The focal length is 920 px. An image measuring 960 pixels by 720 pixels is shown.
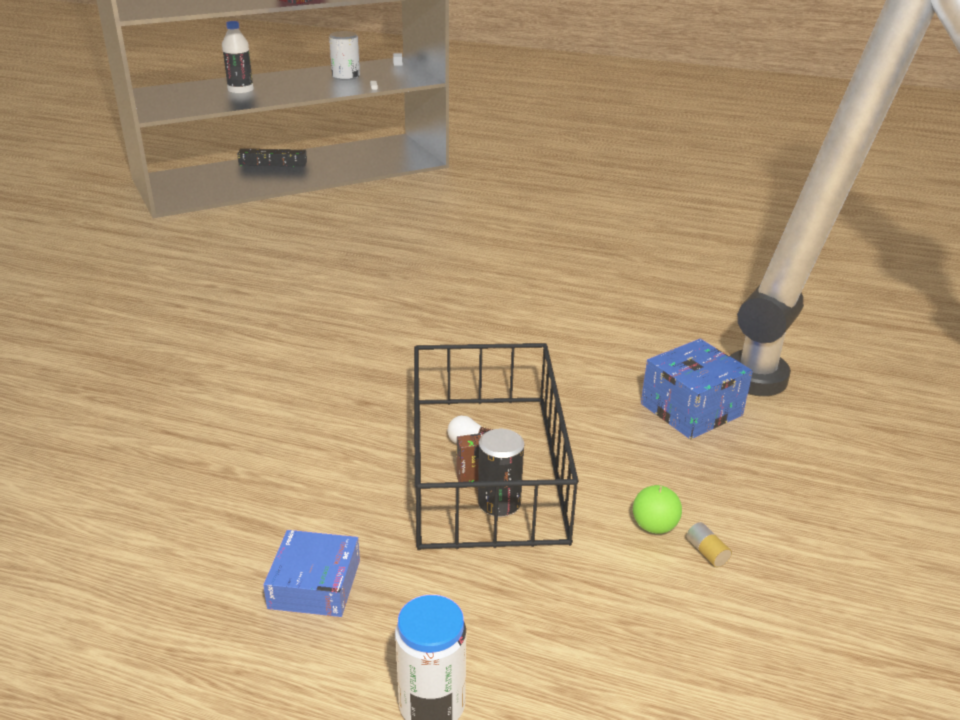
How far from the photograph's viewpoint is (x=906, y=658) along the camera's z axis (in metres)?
1.181

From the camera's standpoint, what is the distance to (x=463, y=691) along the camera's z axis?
1078mm

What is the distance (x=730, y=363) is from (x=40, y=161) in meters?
1.999

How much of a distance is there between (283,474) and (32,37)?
3036mm

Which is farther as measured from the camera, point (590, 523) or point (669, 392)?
point (669, 392)

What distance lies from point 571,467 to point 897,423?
67.2cm

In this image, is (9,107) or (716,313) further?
(9,107)

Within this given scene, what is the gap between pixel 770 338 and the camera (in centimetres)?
160.3

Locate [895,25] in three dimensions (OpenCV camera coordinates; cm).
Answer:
(58.0, -46.7, 128.9)

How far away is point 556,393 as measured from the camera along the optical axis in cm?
144.9

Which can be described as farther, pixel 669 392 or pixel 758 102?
pixel 758 102

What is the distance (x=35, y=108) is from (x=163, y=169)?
2.441 feet

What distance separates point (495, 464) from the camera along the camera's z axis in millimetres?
1331

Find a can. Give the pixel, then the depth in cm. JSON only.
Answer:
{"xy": [500, 466], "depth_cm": 133.2}

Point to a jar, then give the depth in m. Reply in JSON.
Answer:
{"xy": [431, 659], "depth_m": 1.008}

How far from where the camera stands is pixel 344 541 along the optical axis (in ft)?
4.179

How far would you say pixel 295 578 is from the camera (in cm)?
121.5

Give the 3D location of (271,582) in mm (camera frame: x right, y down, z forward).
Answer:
(-273, 291, 1208)

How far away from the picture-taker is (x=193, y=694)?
1118mm
